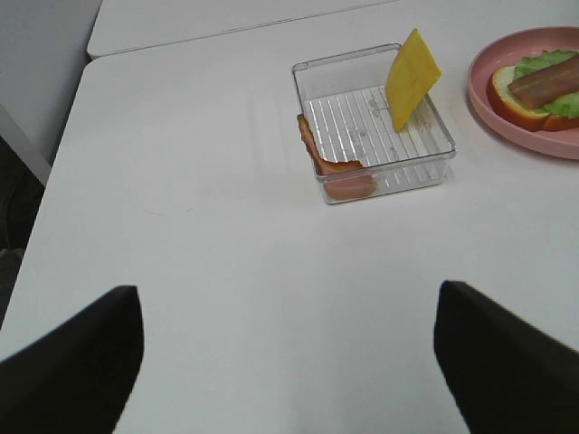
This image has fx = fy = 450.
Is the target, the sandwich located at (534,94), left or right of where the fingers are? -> right
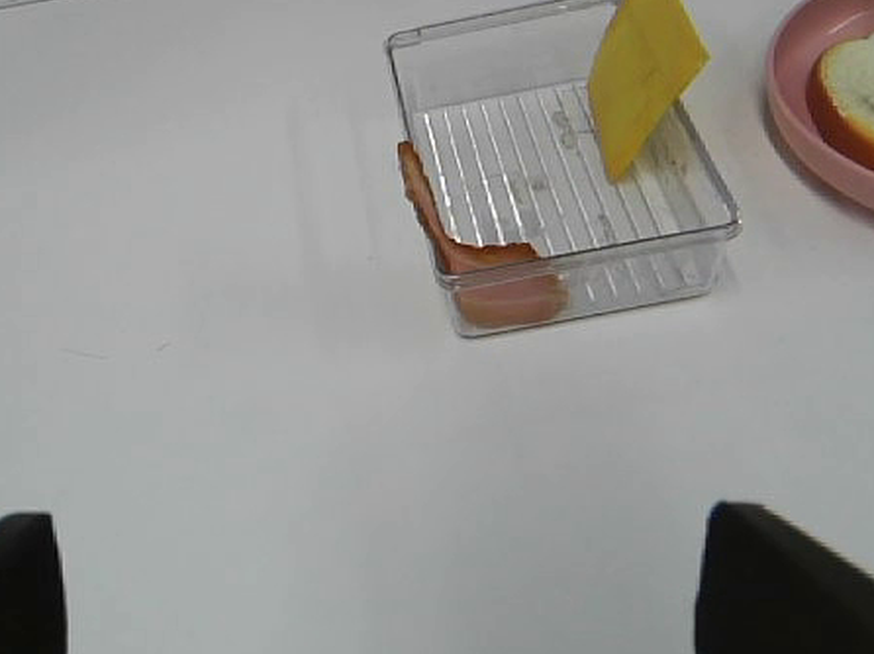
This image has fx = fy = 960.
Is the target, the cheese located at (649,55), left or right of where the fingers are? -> right
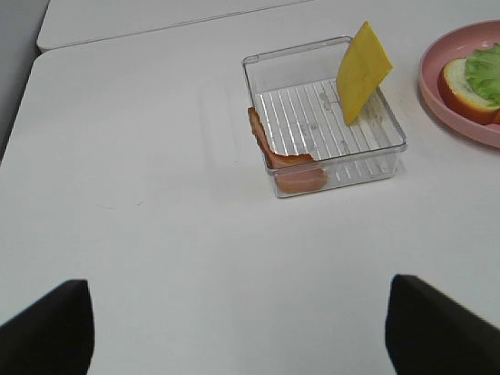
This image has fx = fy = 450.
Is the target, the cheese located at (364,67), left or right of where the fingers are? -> right
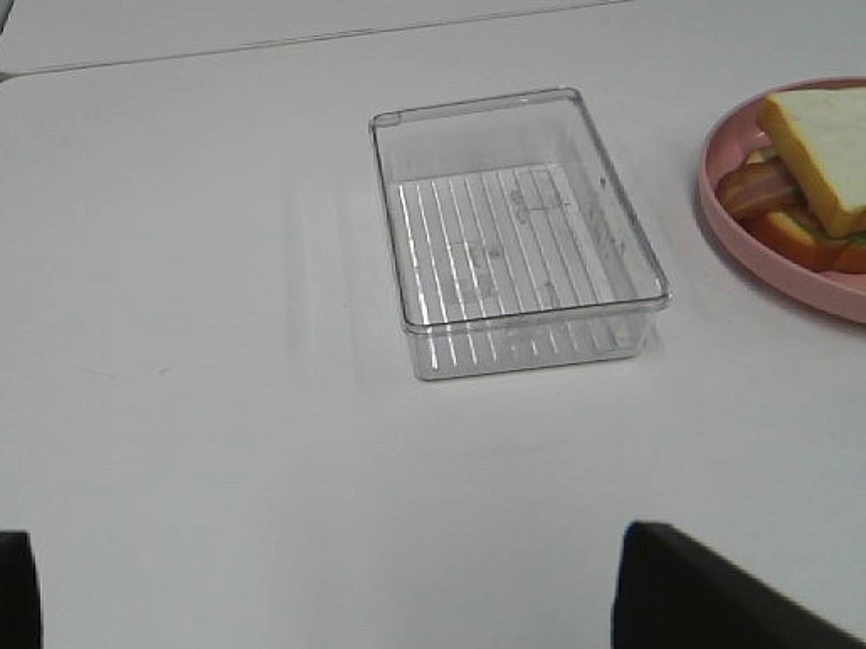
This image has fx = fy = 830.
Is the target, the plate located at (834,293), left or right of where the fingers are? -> right
